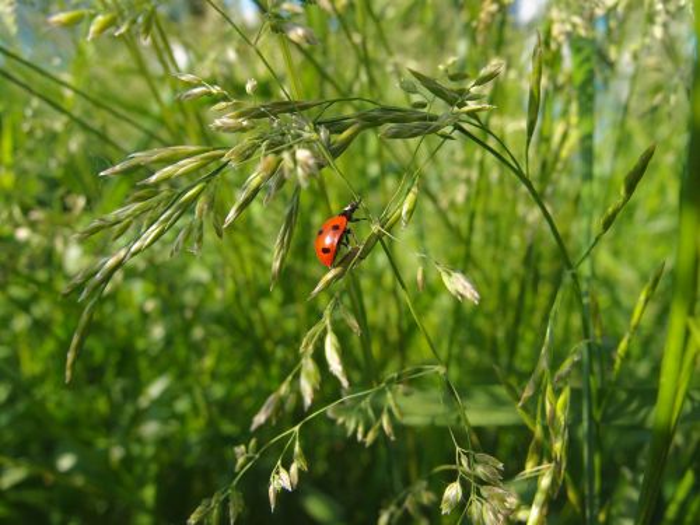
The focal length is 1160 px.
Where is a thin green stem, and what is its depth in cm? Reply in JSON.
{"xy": [430, 345], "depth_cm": 12.9}
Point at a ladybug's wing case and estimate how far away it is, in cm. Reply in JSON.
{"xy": [329, 238], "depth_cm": 14.6}
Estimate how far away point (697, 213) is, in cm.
12.1
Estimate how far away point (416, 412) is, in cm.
17.5
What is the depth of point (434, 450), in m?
0.193
